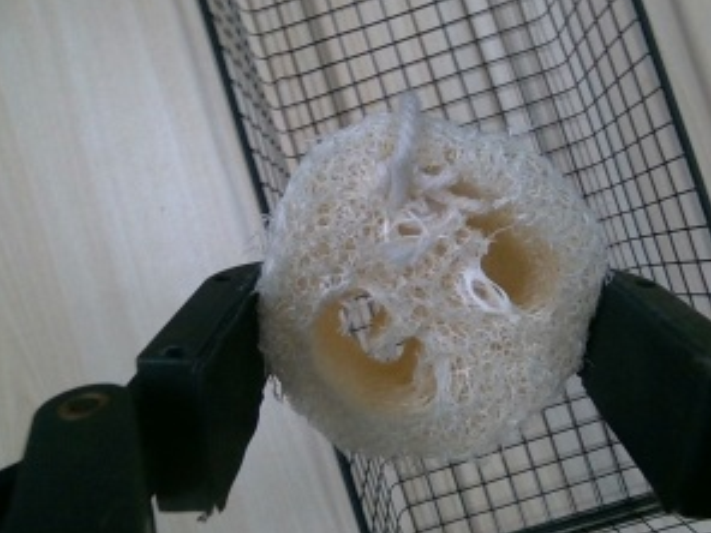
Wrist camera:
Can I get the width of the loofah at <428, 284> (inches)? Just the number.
2.0
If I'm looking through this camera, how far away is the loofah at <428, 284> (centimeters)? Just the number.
7.5
